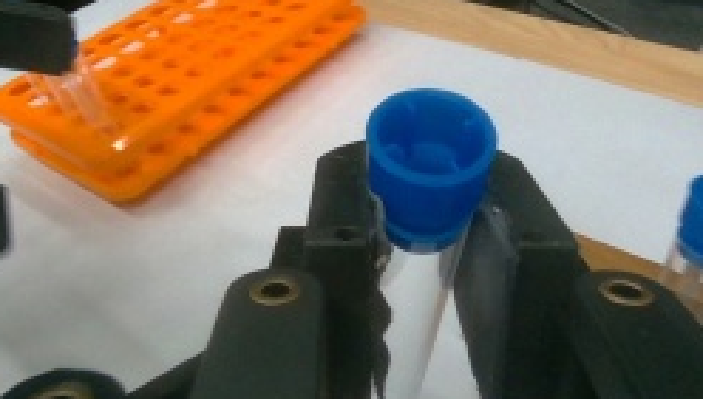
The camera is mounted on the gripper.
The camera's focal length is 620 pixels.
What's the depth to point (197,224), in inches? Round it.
~13 inches.
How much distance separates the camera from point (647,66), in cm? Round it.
~43 centimetres.
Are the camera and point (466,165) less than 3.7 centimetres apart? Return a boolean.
False
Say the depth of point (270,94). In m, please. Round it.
~0.40 metres.
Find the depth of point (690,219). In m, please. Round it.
~0.14 metres.
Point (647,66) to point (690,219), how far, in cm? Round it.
~33 centimetres.
